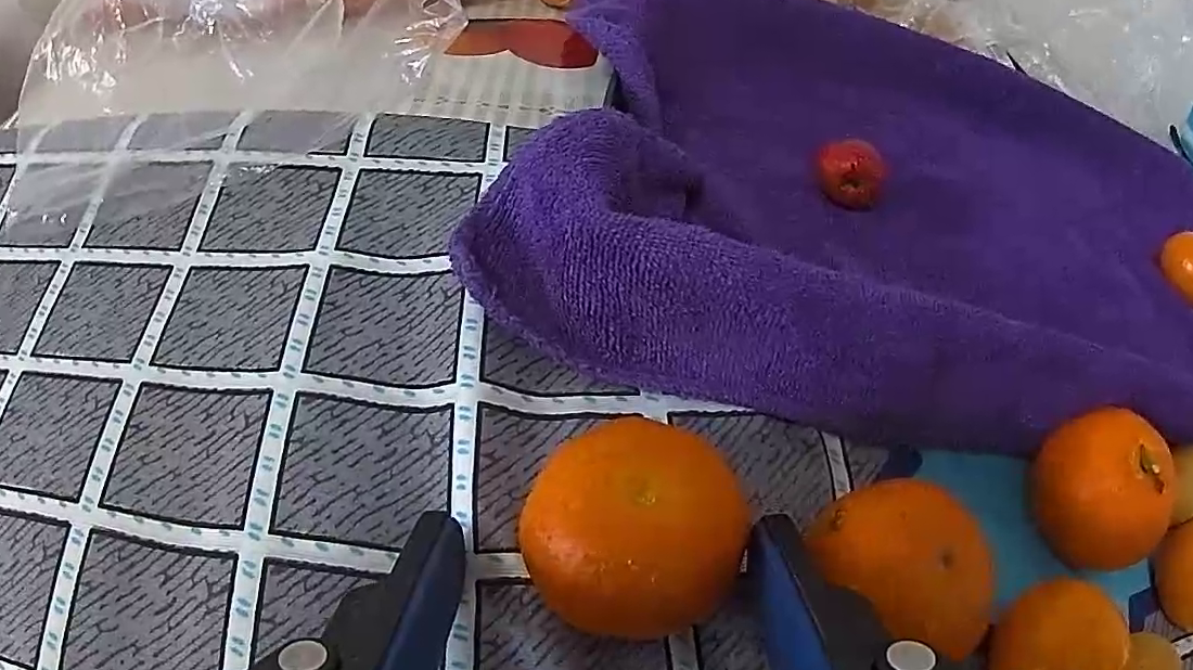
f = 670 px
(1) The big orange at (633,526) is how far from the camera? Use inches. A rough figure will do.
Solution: 4 inches
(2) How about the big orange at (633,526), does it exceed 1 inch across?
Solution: Yep
